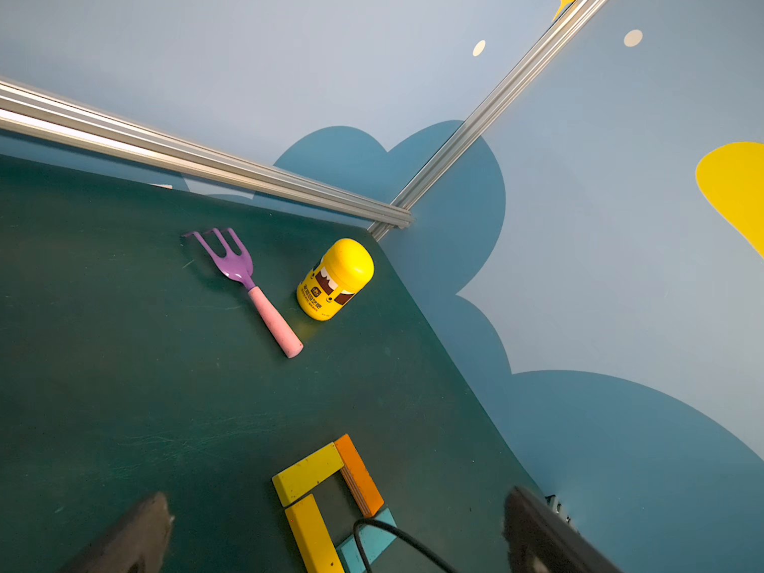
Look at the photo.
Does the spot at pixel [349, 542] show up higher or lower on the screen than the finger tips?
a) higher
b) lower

b)

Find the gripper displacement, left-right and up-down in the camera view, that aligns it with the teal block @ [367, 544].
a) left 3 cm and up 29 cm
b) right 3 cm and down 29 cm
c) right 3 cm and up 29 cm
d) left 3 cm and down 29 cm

b)

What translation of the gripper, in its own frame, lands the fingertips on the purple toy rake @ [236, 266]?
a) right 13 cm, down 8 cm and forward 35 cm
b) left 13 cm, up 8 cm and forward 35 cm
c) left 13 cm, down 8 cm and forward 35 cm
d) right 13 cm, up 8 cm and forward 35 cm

c)

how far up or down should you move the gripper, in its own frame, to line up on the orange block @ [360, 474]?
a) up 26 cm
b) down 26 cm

b)

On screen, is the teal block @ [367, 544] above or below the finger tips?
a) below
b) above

a)

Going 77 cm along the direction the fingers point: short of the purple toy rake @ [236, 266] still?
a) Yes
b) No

b)

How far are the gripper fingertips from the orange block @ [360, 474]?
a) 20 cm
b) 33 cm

b)

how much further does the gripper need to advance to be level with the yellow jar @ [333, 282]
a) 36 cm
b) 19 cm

a)

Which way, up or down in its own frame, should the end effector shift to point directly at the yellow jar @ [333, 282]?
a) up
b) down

b)

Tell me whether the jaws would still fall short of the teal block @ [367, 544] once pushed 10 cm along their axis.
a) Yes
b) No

a)

